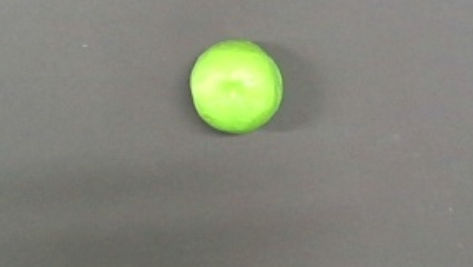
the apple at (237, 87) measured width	8 centimetres
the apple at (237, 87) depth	52 centimetres
